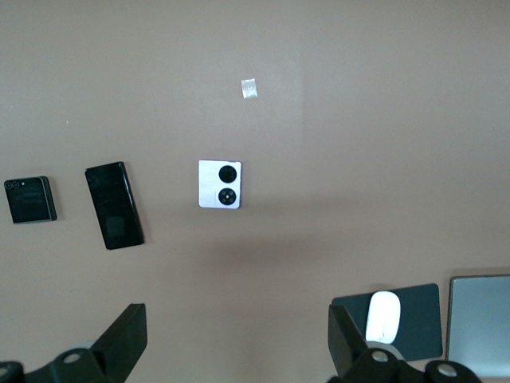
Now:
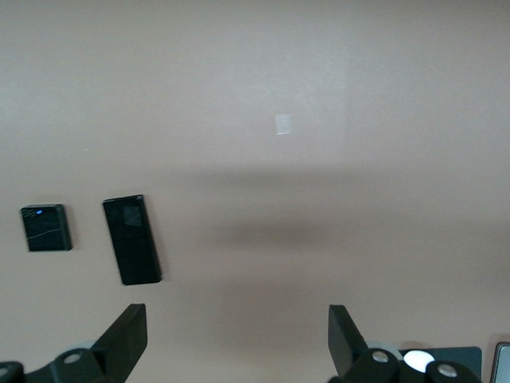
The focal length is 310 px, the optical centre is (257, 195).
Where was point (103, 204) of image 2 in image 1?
[85, 173]
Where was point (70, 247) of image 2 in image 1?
[54, 216]
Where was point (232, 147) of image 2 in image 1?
[203, 111]
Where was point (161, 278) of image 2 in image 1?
[143, 241]
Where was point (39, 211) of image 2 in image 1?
[22, 183]
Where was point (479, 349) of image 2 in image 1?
[436, 285]
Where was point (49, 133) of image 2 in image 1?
[30, 108]
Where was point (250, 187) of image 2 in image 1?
[222, 148]
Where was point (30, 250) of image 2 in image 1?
[14, 221]
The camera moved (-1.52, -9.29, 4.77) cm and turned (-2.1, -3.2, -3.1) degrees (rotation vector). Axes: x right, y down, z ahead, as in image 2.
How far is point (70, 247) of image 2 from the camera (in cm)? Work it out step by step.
Same point in image 1: (54, 216)
Lens distortion: small
Corrected for the turn = (54, 216) rotated by (2.1, 3.2, 3.1) degrees = (78, 194)
Parallax in y = 194 - 247 = -53 px
Pixels from centre = 194 - 195 = -1 px
Depth = (focal length * move down - pixels from centre * move ahead) / parallax = (310 * (-9.29) - (-1) * 4.77) / (-53) = (-2879.9 - (-4.77)) / (-53) = -2875.13 / (-53) = 54.2 cm
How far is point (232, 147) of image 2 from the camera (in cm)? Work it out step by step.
Same point in image 1: (203, 111)
Lens distortion: small
Corrected for the turn = (203, 111) rotated by (2.1, 3.2, 3.1) degrees = (225, 97)
Parallax in y = 97 - 147 = -50 px
Pixels from centre = 97 - 195 = -98 px
Depth = (focal length * move down - pixels from centre * move ahead) / parallax = (310 * (-9.29) - (-98) * 4.77) / (-50) = (-2879.9 - (-467.46)) / (-50) = -2412.44 / (-50) = 48.2 cm
